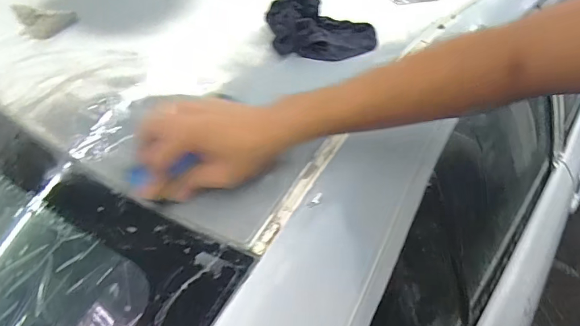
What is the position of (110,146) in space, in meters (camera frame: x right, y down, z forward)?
(-0.201, -0.020, 0.466)

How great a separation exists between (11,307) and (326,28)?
477 millimetres

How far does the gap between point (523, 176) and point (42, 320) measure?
103.3 cm

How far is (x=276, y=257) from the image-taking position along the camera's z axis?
1.273 ft

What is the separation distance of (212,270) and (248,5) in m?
0.933

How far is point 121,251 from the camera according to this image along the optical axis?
405 mm

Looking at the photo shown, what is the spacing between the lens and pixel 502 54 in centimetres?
32.1

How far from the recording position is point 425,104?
0.351m

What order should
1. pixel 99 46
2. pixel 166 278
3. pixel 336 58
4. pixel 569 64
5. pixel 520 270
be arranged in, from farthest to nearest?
pixel 520 270 > pixel 99 46 > pixel 336 58 > pixel 166 278 > pixel 569 64

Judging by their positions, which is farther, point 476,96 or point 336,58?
point 336,58

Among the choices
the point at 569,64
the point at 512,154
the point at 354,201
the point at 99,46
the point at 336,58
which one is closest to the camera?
the point at 569,64

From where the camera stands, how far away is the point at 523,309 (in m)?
0.686

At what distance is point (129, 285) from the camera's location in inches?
15.24

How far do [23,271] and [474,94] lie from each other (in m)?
0.456

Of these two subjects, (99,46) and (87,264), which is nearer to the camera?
(87,264)

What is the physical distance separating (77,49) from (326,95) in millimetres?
411

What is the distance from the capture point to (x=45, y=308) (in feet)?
1.271

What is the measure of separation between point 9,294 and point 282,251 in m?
0.252

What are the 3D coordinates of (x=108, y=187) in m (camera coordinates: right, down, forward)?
(-0.192, 0.025, 0.442)

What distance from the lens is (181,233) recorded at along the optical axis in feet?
1.332

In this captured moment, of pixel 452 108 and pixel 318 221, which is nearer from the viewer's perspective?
pixel 452 108

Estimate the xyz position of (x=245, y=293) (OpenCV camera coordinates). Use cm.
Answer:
(-3.9, 12.0, 37.5)

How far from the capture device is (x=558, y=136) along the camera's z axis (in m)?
0.993
